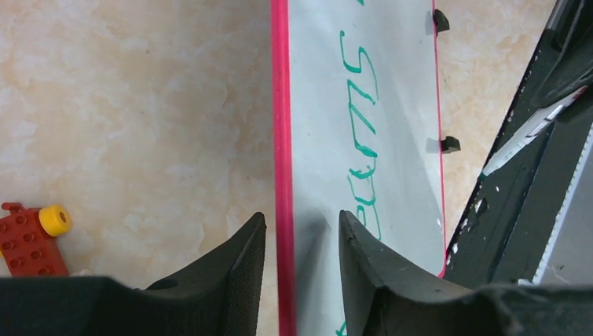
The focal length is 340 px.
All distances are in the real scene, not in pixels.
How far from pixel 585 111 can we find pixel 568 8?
0.413m

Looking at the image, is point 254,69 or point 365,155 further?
point 254,69

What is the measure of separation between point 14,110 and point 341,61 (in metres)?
0.320

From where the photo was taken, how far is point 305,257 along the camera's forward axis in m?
0.137

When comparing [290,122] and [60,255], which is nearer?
[290,122]

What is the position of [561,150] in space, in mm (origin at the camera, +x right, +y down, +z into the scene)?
(352, -24, 439)

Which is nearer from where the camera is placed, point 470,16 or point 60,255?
point 60,255

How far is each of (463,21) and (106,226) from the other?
47.9cm

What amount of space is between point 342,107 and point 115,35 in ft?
0.937

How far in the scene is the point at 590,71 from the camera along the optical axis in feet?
0.547

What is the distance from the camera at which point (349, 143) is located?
0.588 ft

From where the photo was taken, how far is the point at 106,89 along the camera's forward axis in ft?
1.108

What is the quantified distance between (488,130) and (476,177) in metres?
0.063

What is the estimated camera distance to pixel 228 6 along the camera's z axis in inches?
14.66

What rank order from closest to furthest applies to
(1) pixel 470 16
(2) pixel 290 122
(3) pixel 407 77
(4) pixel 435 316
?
(4) pixel 435 316 < (2) pixel 290 122 < (3) pixel 407 77 < (1) pixel 470 16

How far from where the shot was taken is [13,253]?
11.14 inches

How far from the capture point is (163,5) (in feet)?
1.175

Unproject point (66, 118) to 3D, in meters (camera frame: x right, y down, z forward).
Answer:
(-0.221, -0.048, 0.328)

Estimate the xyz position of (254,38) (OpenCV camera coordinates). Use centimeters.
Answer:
(-4.5, -14.1, 37.4)

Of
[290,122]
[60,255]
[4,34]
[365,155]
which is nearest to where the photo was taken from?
[290,122]

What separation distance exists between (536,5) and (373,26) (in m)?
0.387

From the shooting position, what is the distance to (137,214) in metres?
0.331

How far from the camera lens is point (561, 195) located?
16.94 inches
